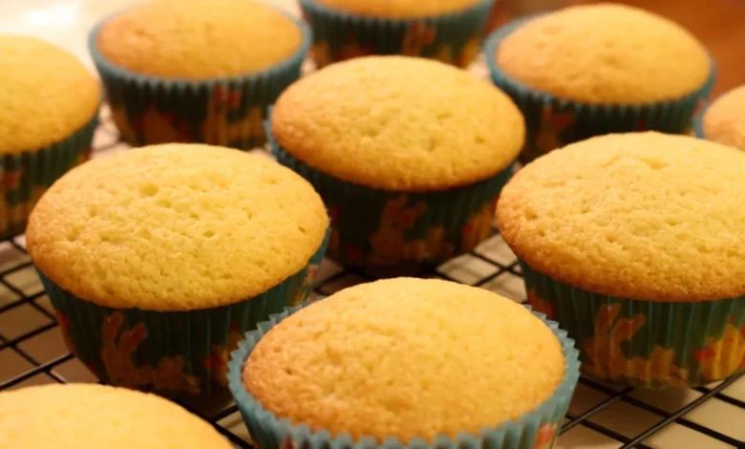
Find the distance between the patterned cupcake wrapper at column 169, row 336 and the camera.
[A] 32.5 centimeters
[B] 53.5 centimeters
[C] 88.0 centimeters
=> [A] 32.5 centimeters
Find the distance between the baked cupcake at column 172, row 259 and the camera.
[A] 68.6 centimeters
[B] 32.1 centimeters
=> [B] 32.1 centimeters
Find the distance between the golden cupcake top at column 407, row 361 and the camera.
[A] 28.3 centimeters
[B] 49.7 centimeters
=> [A] 28.3 centimeters
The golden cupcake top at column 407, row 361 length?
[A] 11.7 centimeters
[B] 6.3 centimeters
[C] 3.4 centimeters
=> [B] 6.3 centimeters
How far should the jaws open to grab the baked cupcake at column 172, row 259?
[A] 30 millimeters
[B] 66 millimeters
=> [B] 66 millimeters
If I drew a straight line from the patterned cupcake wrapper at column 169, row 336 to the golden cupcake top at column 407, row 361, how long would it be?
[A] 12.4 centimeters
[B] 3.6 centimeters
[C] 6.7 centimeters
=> [C] 6.7 centimeters
